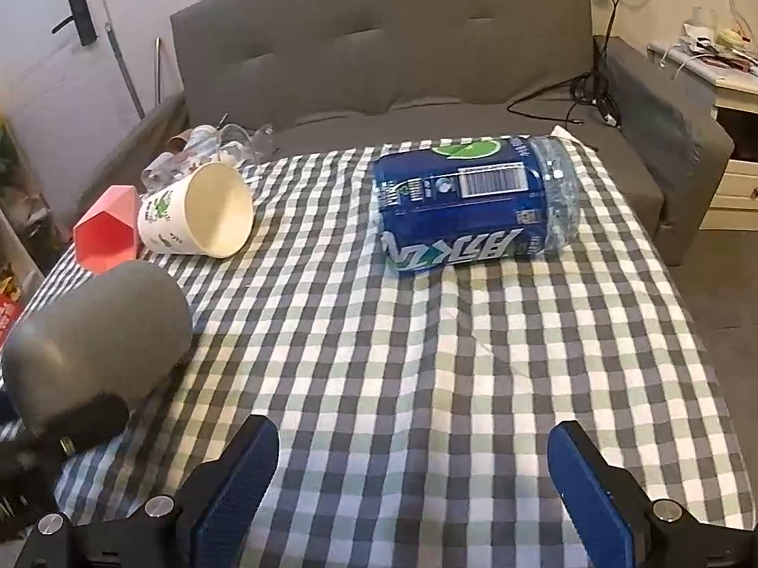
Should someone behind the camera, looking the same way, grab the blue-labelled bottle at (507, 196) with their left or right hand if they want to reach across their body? left
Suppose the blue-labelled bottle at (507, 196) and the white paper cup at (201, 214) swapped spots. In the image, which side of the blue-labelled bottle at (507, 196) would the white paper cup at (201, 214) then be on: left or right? right
